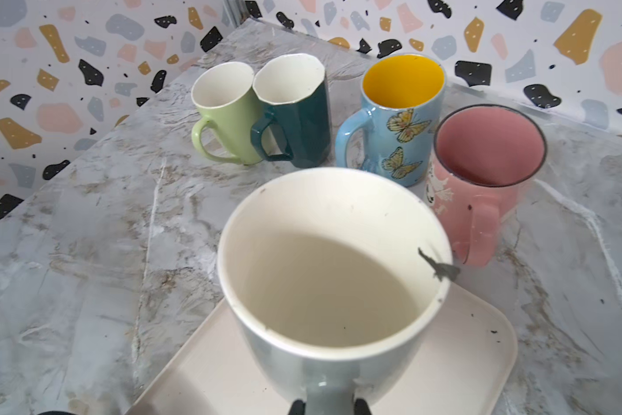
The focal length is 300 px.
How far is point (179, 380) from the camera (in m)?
0.312
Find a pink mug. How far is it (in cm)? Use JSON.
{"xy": [490, 145], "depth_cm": 27.6}
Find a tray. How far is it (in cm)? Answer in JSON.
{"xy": [210, 409], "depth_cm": 29.5}
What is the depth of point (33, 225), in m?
0.458
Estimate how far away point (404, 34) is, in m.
0.480
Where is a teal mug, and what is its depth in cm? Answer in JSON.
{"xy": [290, 83], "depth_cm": 37.4}
